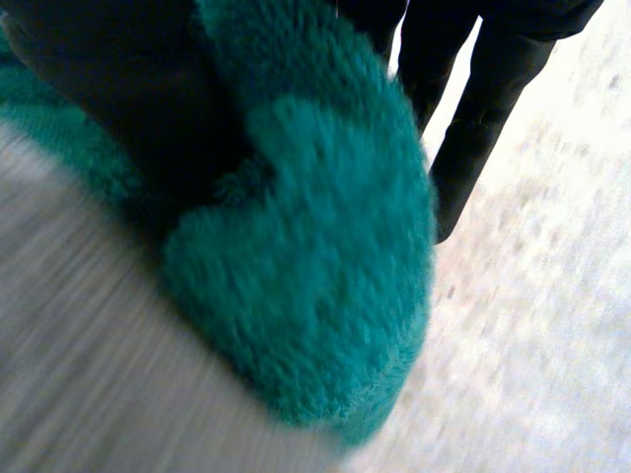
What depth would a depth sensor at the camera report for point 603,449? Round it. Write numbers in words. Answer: Forty-four centimetres
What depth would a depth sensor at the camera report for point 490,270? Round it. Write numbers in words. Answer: Fifty centimetres
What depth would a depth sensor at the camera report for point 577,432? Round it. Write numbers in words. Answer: Forty-five centimetres
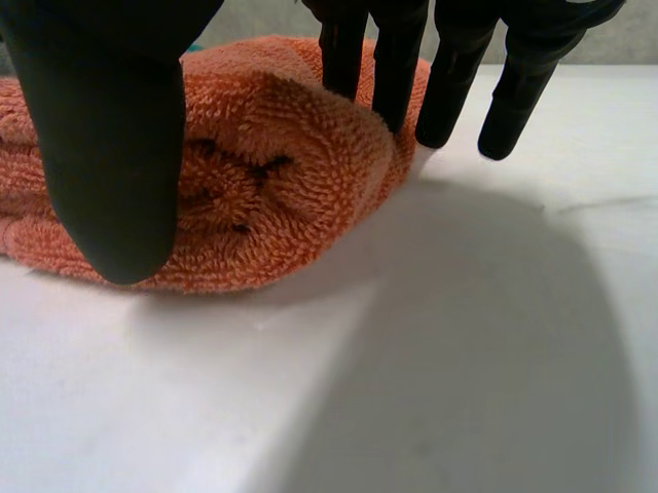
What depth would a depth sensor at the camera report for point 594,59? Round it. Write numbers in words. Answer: Fifty-three centimetres
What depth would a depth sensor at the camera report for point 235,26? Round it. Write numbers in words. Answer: Seventy-six centimetres
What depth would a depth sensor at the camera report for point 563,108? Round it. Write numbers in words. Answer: Twenty-nine centimetres
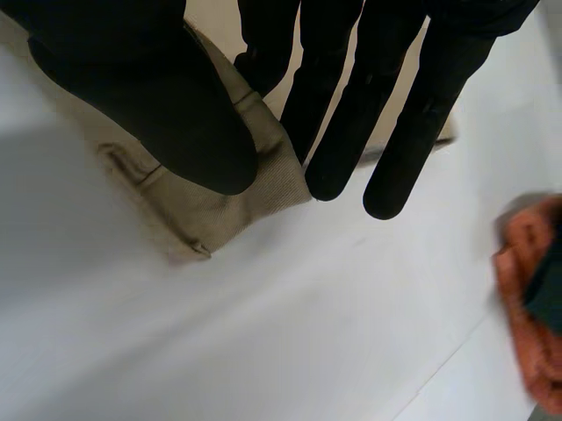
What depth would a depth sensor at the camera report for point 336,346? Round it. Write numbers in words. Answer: Twenty-four centimetres
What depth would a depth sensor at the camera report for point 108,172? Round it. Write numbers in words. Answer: Eighteen centimetres
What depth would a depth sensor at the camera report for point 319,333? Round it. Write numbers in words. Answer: Twenty-three centimetres
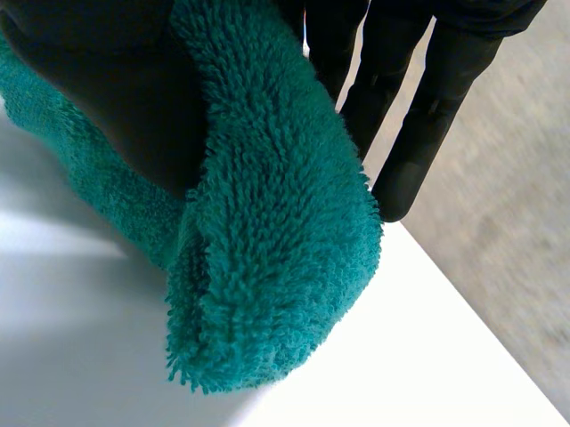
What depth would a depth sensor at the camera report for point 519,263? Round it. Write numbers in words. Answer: Fifty-six centimetres
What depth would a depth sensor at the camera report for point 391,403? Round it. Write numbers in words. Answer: Twenty-one centimetres
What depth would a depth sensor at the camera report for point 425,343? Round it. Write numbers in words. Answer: Thirty centimetres
